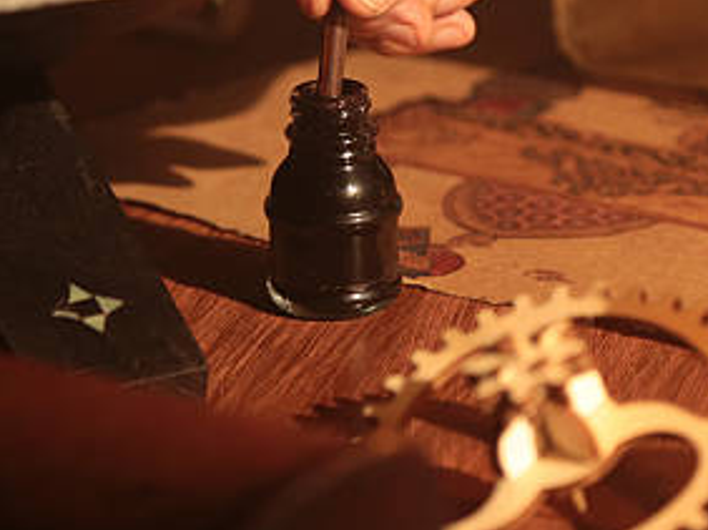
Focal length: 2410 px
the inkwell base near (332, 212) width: 3.6 centimeters.
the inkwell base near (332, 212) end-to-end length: 6.2 centimeters.
